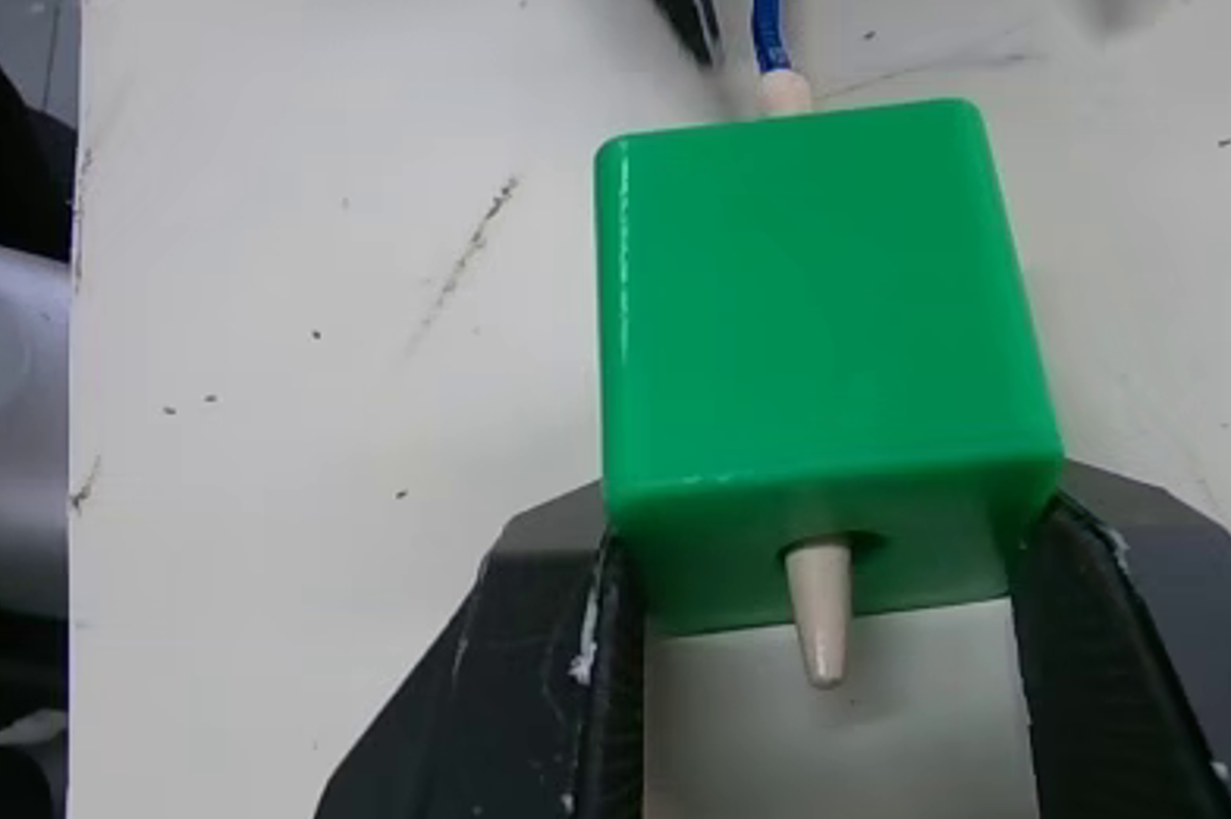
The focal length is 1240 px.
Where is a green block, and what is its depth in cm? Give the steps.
Location: (818, 346)
Opposite edges: (603, 389), (1033, 342)
Size in the image = √((1033 − 603)² + (389 − 342)²) = 433 px
Real size ≈ 2.9 cm
Distance from the camera = focal length × real size / size in the image = 1240 × 2.9 / 433 = 8.3 cm
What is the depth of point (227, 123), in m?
0.136
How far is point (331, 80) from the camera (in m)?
0.137
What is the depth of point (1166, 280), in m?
0.110
